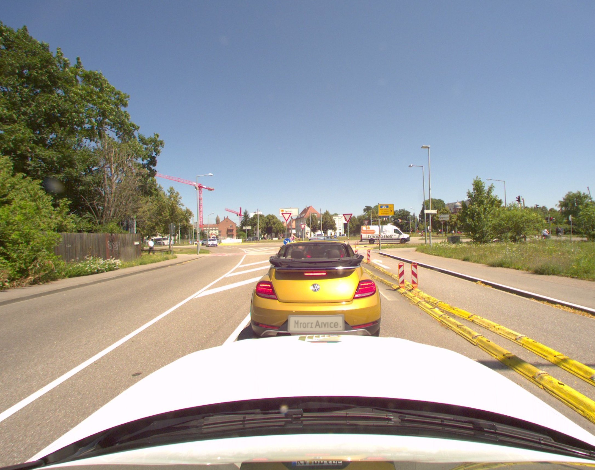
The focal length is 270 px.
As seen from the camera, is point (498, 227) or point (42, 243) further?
point (498, 227)

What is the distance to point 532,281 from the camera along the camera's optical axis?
699 centimetres

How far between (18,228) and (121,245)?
6578 millimetres

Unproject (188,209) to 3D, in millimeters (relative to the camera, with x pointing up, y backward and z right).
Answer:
(3354, -37123, -14495)

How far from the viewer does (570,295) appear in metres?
5.43

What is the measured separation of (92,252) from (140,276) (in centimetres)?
409

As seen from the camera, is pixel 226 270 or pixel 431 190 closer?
pixel 226 270

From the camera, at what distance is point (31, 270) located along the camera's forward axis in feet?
35.5

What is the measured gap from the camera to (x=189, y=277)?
11495 mm

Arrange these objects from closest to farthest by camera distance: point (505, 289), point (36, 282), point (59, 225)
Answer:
point (505, 289)
point (36, 282)
point (59, 225)

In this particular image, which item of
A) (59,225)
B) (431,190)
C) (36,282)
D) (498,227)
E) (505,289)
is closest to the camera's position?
(505,289)

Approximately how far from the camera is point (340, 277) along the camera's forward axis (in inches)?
139

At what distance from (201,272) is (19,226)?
6.83 metres

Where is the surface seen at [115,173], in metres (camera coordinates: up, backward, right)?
(4.03, -18.79, -12.06)

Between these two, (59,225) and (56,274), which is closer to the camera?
(56,274)

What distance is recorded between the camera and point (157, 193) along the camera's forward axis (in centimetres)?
2479

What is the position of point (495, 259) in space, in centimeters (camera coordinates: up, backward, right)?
(-99, -1016, 801)

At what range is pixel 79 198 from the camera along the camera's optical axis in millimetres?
17657

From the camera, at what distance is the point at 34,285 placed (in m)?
10.7

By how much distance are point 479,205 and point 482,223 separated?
1628 millimetres

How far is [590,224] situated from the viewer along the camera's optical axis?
2139cm

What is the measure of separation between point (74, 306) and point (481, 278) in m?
11.4

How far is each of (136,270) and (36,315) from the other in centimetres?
866
